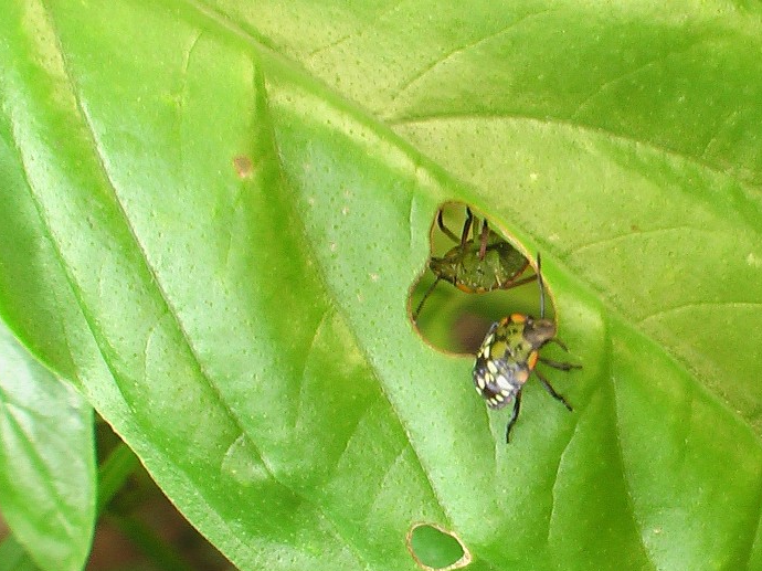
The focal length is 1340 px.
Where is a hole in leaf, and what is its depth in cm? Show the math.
Position in the image: (471, 281)
Endpoints: (452, 352), (487, 218)
Apparent size = √((487 − 452)² + (352 − 218)²) = 138 px
True size ≈ 1.1 cm
Depth = focal length × true size / apparent size = 1340 × 1.1 / 138 = 10.7 cm
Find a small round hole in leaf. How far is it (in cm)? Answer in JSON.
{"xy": [436, 548], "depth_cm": 8.7}
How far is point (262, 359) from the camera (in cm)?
8.3
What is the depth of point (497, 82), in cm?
8.4
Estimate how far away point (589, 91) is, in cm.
8.5
